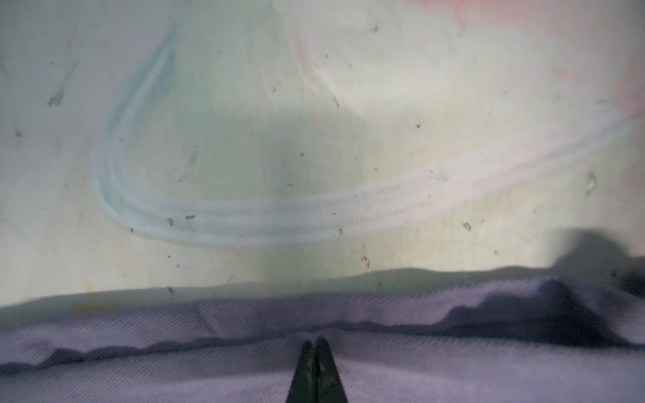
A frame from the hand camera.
**Question:** How far does the camera sit from the surface at column 553, row 238, in cm?
**Answer:** It's roughly 9 cm from the lens.

**Question:** Can you tell how far the surface at column 250, row 319 is from the camera, in cm?
**Answer:** The surface at column 250, row 319 sits about 10 cm away.

**Question:** If I'm looking through this camera, how far away is the surface at column 448, row 361, in cm?
**Answer:** It's roughly 9 cm from the lens.

**Question:** What's the depth to the surface at column 427, row 374, in cm?
**Answer:** Its depth is about 9 cm.

**Question:** Range to the surface at column 223, row 12, in cm?
**Answer:** 9 cm, roughly.

**Question:** For the log: distance between the surface at column 553, row 238 and the surface at column 144, row 95, in cm?
**Answer:** My estimate is 17 cm.

